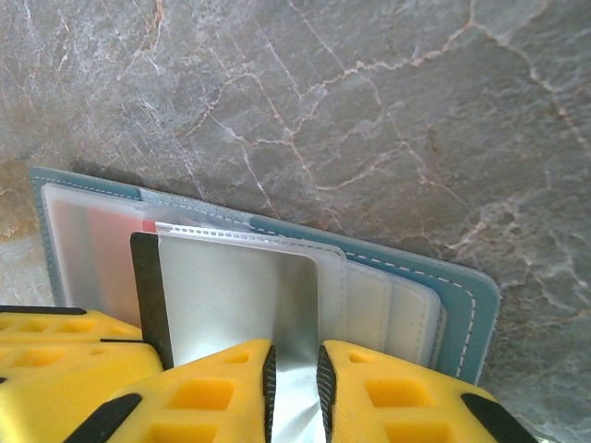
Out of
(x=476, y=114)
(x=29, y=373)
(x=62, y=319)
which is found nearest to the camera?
(x=476, y=114)

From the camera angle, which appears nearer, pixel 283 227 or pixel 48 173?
pixel 283 227

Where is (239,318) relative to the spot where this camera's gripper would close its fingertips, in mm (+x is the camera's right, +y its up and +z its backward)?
(-16, 8, -3)

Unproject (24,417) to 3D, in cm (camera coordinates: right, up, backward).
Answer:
(-6.0, -4.3, -7.8)

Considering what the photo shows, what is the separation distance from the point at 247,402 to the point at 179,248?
0.159ft

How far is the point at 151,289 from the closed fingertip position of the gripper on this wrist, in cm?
4.6

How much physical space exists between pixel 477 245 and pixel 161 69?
8.6 centimetres

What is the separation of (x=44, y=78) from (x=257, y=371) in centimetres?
12.3

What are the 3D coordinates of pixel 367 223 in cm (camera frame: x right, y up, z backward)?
(1.5, -0.1, -7.8)

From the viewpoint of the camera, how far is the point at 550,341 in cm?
6.7

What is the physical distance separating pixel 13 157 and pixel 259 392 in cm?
16.0

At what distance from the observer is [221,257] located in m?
0.09

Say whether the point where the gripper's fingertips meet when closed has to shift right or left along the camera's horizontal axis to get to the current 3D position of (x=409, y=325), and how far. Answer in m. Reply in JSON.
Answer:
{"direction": "right", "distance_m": 0.023}

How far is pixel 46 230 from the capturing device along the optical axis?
138 millimetres

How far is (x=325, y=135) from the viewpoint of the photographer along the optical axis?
0.249ft

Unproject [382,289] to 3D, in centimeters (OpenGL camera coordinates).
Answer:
(1.8, -1.5, -7.6)

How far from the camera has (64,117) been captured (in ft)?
0.41

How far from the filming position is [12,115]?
0.14 metres

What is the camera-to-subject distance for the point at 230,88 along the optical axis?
0.277 feet

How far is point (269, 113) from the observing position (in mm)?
81

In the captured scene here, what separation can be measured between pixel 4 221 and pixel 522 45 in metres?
0.24

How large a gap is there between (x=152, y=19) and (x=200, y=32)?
0.054 ft

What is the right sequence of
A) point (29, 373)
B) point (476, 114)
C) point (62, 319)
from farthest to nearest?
point (62, 319)
point (29, 373)
point (476, 114)

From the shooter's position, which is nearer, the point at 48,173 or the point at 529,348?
the point at 529,348

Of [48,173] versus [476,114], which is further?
[48,173]

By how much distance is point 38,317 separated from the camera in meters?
0.12

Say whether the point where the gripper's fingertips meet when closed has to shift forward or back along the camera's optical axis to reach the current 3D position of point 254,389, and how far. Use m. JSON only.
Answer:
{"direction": "back", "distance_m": 0.027}
